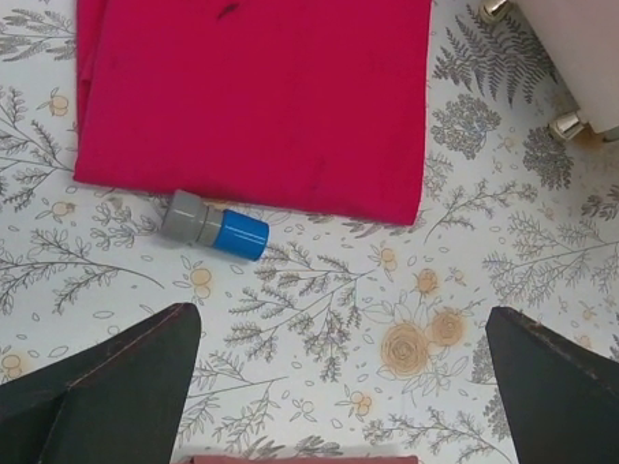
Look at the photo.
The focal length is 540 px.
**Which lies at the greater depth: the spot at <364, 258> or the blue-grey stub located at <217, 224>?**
the spot at <364, 258>

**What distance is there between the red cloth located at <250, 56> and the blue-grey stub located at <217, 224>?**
about 0.125 m

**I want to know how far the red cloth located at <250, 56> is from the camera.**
about 0.382 m

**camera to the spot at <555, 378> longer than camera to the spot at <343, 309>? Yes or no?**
no

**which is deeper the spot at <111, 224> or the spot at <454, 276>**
the spot at <454, 276>

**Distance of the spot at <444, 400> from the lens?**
about 0.394 m

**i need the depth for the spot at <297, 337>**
about 0.369 m

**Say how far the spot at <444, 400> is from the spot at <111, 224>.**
about 0.266 m

